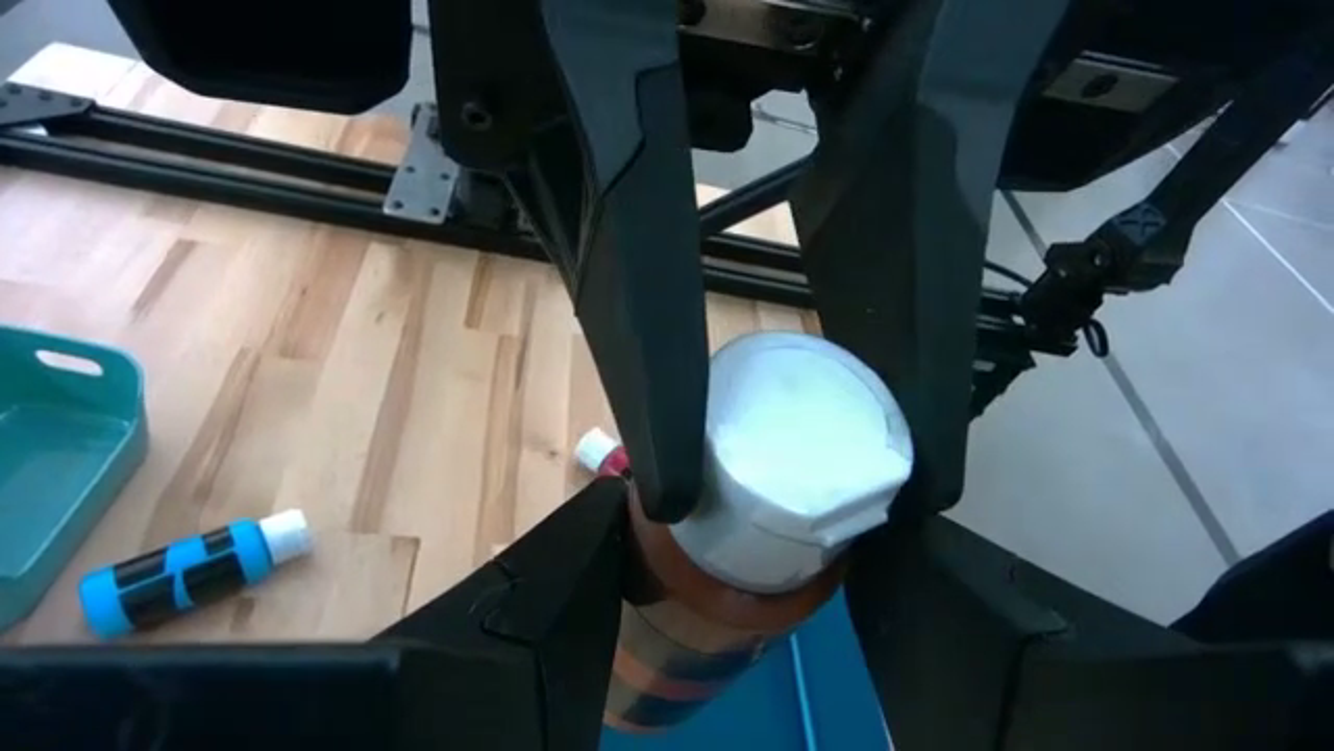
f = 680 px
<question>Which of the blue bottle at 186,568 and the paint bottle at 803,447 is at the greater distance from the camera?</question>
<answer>blue bottle</answer>
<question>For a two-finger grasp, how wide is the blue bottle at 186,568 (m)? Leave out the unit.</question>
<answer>0.036</answer>
